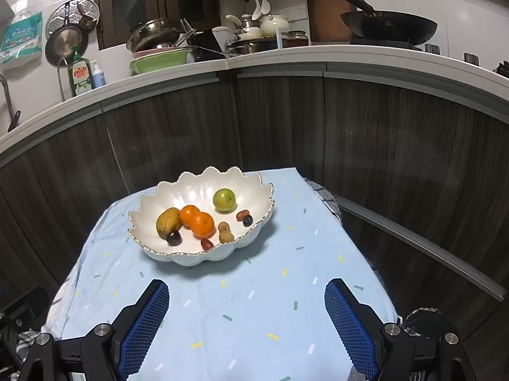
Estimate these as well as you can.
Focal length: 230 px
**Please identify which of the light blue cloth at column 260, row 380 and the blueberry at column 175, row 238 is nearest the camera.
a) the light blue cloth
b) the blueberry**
a

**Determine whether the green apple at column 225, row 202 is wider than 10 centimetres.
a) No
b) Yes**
a

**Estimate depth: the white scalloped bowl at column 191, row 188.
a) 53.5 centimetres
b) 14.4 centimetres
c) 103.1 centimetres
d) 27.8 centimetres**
a

